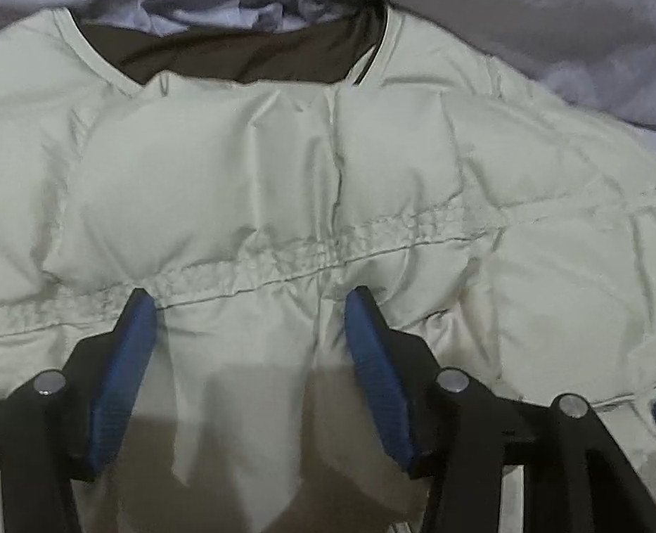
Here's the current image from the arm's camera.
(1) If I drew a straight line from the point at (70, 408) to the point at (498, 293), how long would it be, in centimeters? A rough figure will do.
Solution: 14 centimeters
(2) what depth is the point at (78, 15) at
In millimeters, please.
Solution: 186 millimeters
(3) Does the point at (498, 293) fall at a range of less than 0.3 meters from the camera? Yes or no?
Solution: Yes
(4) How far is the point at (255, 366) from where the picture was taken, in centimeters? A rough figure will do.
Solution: 12 centimeters
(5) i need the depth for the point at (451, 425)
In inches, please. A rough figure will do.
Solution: 3 inches
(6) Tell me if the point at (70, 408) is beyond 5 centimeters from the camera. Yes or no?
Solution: Yes
